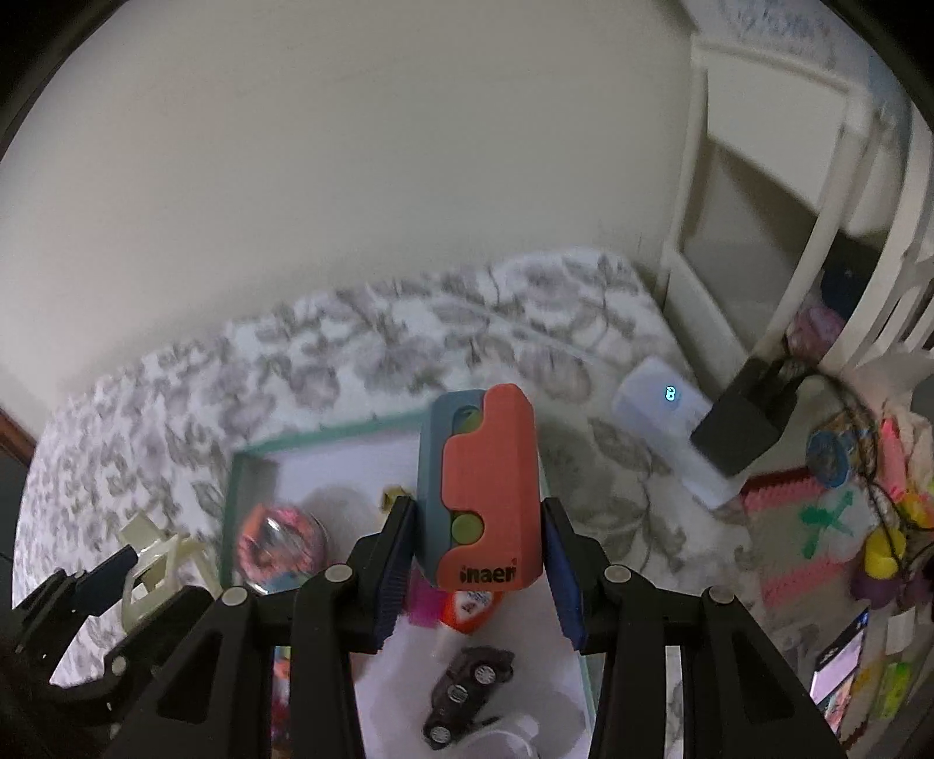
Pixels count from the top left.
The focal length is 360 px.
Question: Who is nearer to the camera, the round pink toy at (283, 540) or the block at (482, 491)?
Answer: the block

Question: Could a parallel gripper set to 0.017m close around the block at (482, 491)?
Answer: no

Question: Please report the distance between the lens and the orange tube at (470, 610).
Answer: 174mm

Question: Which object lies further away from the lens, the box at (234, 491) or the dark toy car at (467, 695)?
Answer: the box

